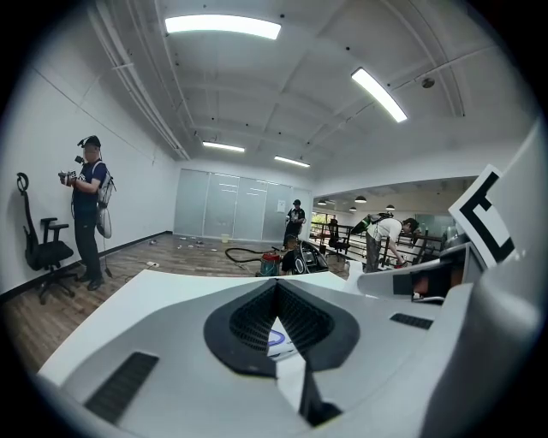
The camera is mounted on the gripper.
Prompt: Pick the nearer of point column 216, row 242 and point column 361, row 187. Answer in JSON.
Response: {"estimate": "point column 361, row 187"}

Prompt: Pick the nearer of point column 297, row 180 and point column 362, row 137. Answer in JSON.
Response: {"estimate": "point column 362, row 137"}

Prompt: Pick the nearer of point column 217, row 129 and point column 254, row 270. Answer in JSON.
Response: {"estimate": "point column 254, row 270"}

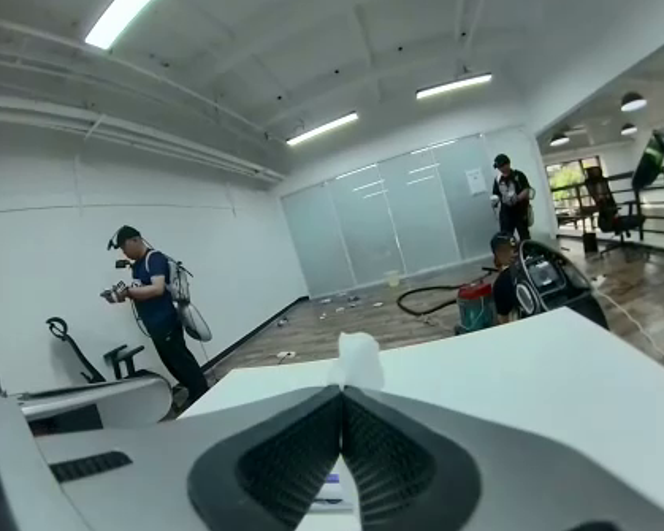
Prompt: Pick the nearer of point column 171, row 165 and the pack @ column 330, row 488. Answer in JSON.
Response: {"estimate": "pack @ column 330, row 488"}

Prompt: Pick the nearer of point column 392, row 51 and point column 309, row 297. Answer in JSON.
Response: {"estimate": "point column 392, row 51"}

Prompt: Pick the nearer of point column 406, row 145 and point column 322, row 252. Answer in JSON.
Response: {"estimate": "point column 406, row 145"}

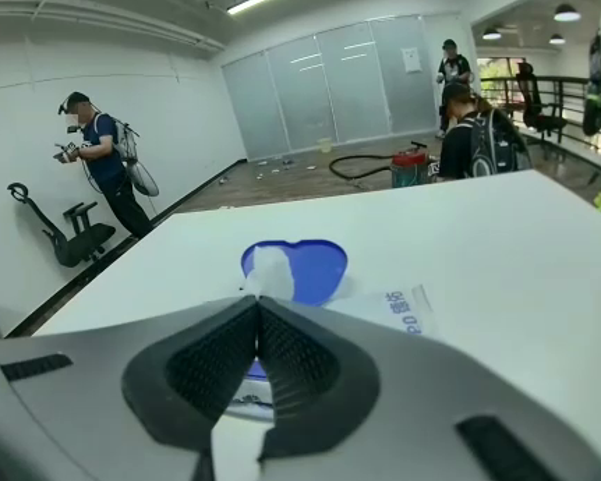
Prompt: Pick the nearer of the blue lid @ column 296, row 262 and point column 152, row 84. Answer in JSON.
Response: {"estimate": "blue lid @ column 296, row 262"}

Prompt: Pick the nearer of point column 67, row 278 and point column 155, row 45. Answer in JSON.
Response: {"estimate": "point column 67, row 278"}

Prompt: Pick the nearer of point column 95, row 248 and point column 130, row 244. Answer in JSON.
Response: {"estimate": "point column 95, row 248"}

